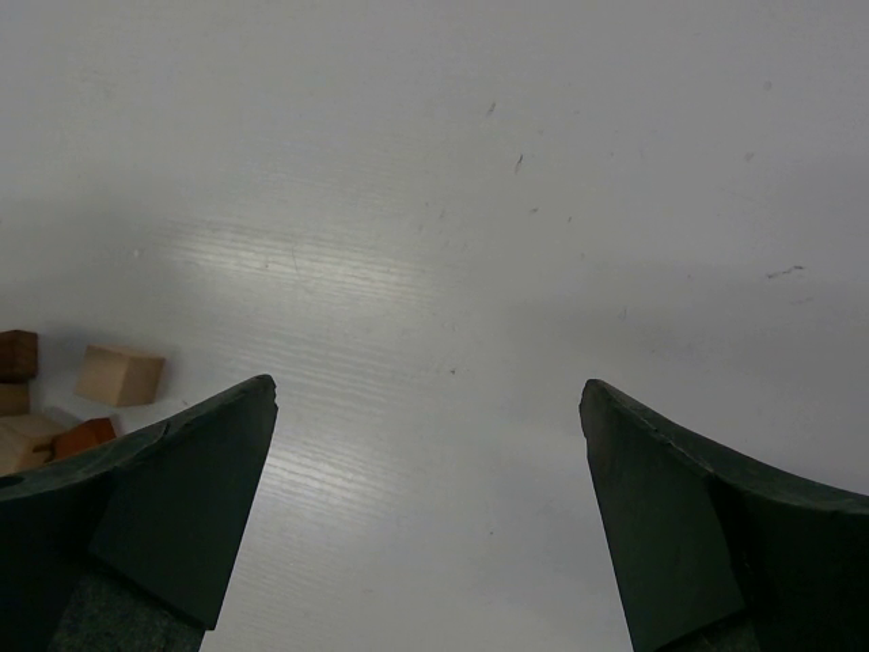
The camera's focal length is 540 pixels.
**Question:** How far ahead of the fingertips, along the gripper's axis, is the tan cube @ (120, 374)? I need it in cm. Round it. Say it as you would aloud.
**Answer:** eight centimetres

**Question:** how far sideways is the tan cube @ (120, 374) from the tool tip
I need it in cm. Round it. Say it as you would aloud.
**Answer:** left by eighteen centimetres

